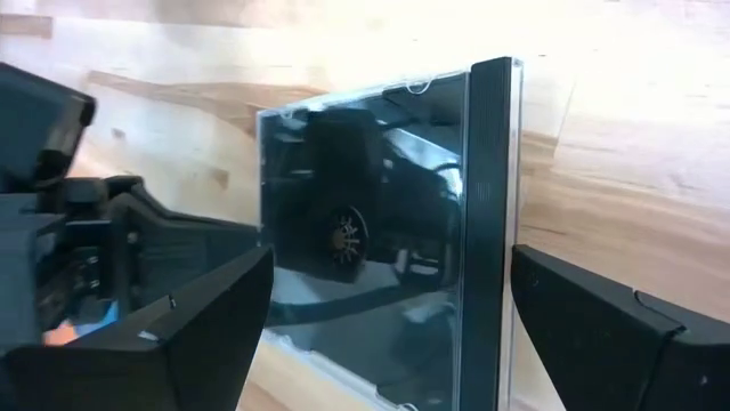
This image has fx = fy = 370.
Point column 116, row 309 is less than 10 cm from camera, true? True or false?
False.
From the camera, how far is point column 103, row 312? No need to be exact.
17 cm.
Depth check: which is nearer the camera, point column 696, row 139 or point column 106, row 236?
Point column 696, row 139.
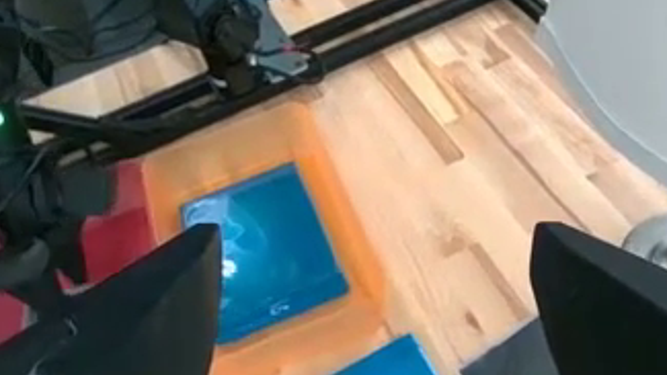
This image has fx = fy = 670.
Point column 228, row 171 is less than 60 cm from camera, true? True or false?
False.
From the camera, how far is point column 417, row 11? No need to be exact.
86 cm.
Depth check: which is nearer the camera, point column 536, row 117 or point column 79, row 179?
Point column 79, row 179.
